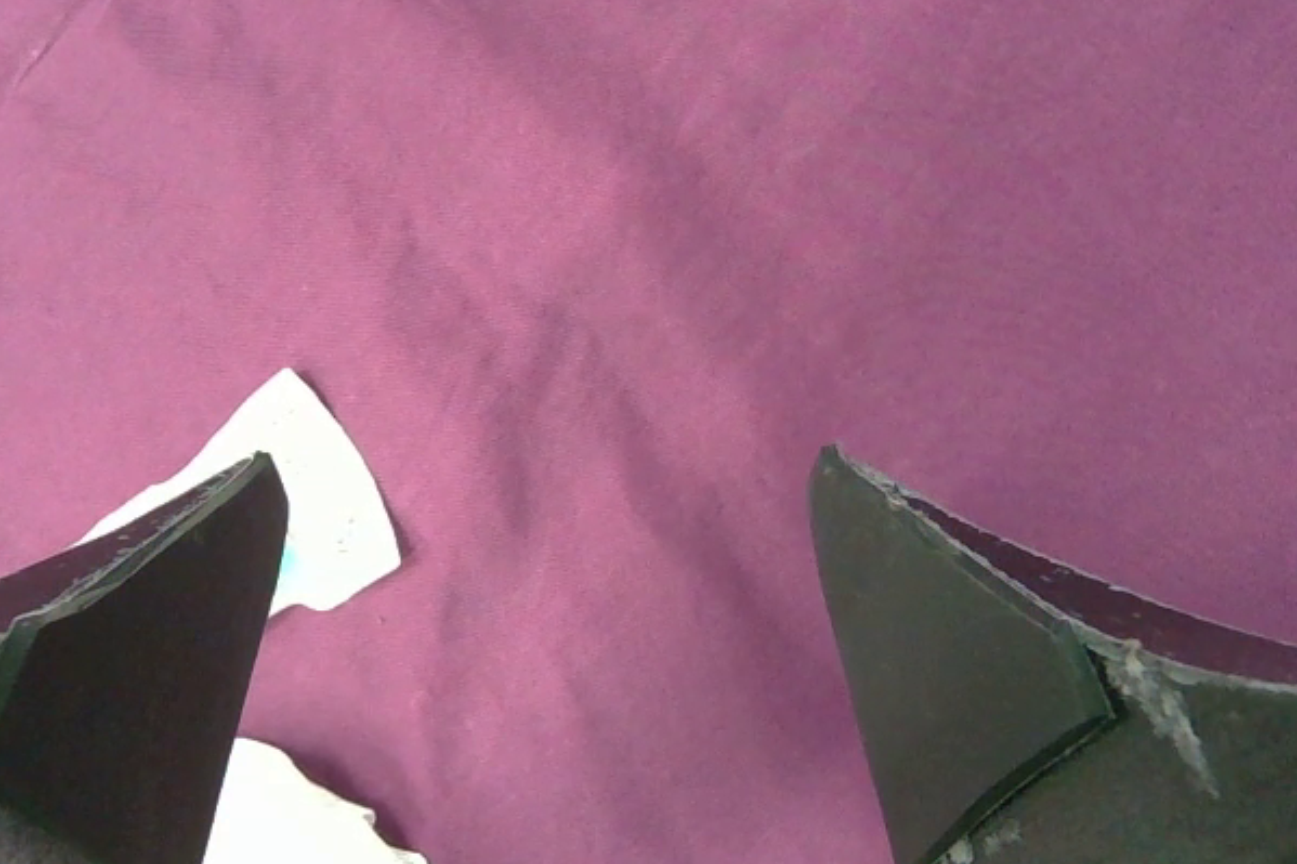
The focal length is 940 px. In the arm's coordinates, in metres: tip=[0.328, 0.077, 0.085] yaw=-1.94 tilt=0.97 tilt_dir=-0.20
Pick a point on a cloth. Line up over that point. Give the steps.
Cloth: at (696, 163)
Spot straight below the gripper: (620, 460)
Offset right in the image ~ 0.018 m
Offset up in the image ~ 0.069 m
Image right, in the arm's axes = (cos(yaw), sin(yaw)) = (cos(-1.94), sin(-1.94)) = (-0.361, -0.933)
Image up, in the arm's axes = (-sin(yaw), cos(yaw)) = (0.933, -0.361)
Move = offset right * image right + offset up * image up = 0.018 * (-0.361, -0.933) + 0.069 * (0.933, -0.361) = (0.058, -0.042) m
Target = tip + move = (0.328, 0.077) + (0.058, -0.042) = (0.386, 0.035) m
Distance to move = sqrt(0.058**2 + (-0.042)**2) = 0.072 m
Lined up before moving (within 0.02 m)? 0.072 >= 0.02, so no
